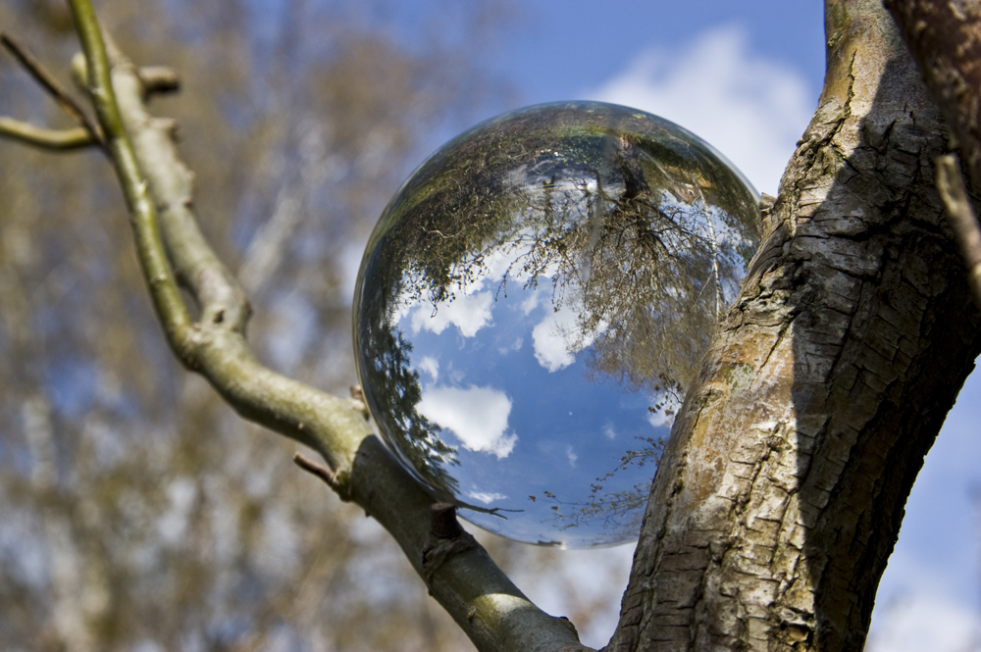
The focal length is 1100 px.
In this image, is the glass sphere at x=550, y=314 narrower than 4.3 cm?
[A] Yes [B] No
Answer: B
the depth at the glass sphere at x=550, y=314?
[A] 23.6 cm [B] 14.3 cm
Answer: A
